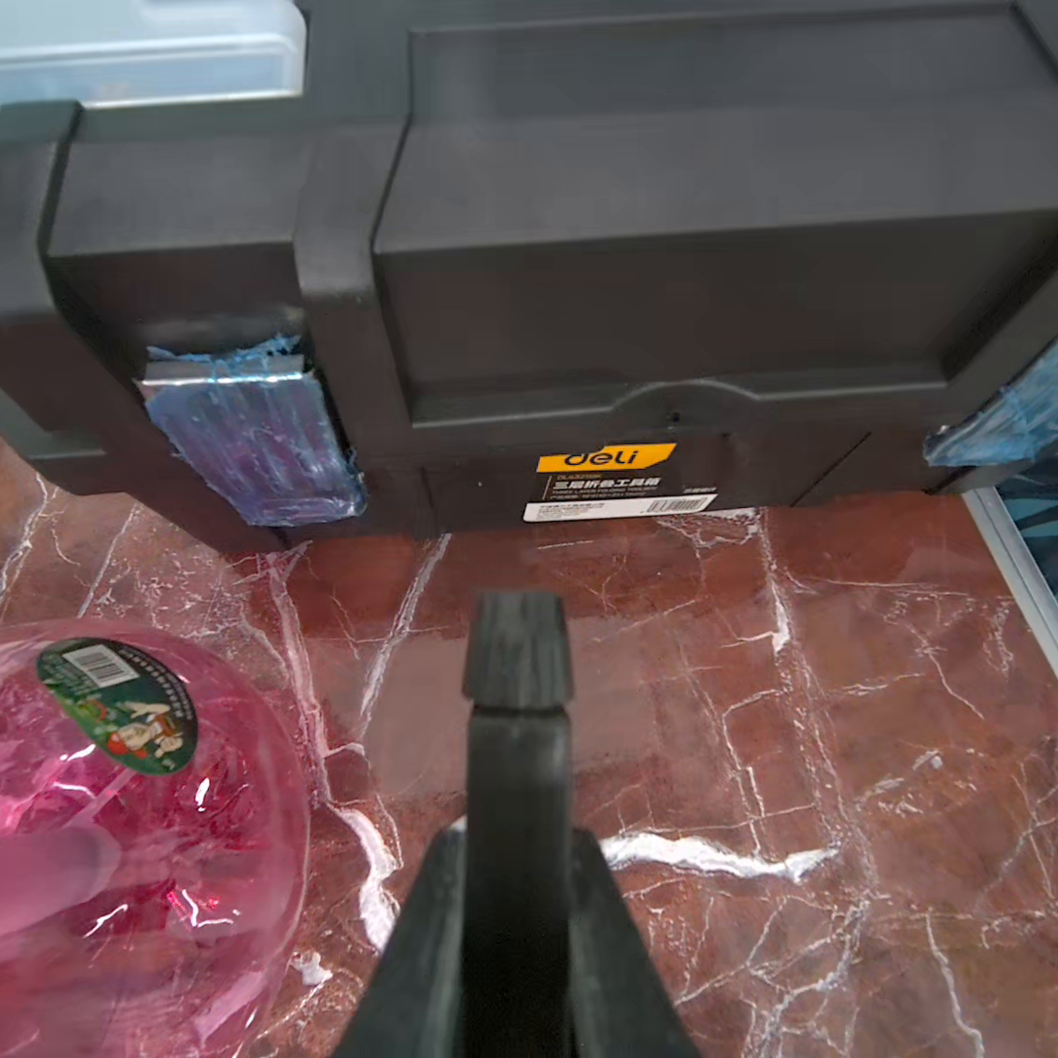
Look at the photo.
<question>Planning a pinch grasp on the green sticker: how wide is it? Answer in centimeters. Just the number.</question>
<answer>3</answer>
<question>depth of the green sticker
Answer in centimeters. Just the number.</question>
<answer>15</answer>
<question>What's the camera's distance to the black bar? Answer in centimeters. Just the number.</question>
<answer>8</answer>
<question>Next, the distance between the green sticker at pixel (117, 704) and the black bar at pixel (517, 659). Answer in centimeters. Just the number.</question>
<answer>13</answer>
